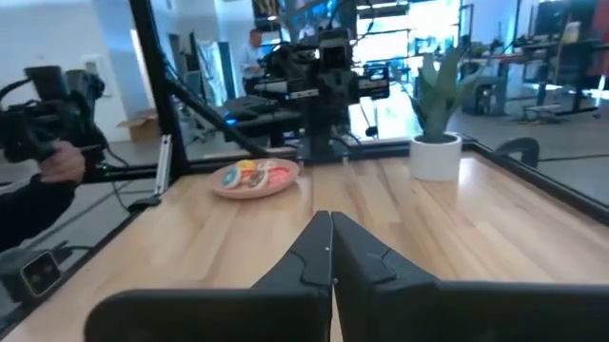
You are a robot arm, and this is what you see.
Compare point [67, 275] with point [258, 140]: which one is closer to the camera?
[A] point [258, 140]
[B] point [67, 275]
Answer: B
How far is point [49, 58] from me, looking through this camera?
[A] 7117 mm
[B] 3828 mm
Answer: B
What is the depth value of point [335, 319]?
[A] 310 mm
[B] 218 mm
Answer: A
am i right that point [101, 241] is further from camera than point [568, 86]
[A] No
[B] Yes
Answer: A
